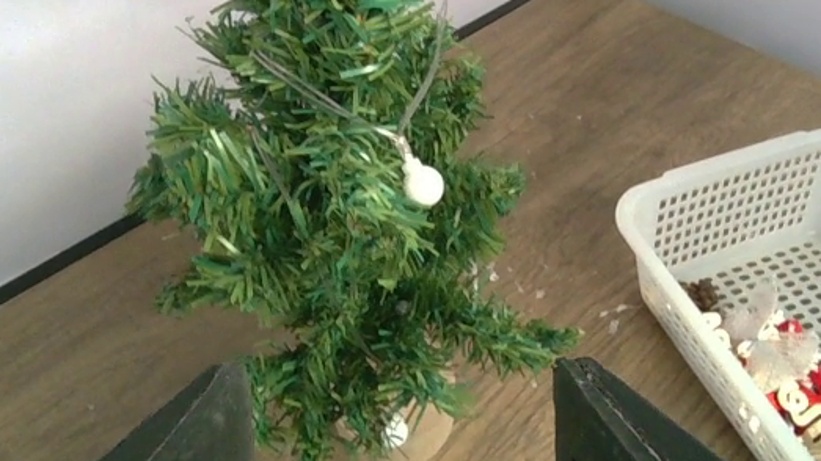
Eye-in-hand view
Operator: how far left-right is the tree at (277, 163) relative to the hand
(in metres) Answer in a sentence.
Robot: Lining my fingers up with the tree at (277, 163) takes a sideways move of 0.049 metres left.
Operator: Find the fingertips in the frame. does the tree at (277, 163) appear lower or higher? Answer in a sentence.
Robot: The tree at (277, 163) is higher in the frame.
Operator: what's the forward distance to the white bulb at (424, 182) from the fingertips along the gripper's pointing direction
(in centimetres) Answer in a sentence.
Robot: The remaining forward travel before the fingers are even with the white bulb at (424, 182) is 13.1 centimetres.
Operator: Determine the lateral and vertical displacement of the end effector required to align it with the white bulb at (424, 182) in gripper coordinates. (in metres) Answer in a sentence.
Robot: Aligning the claw with the white bulb at (424, 182) in the gripper's frame takes 0.009 metres right and 0.027 metres down.
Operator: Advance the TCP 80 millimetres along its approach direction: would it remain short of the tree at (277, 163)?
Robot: Yep
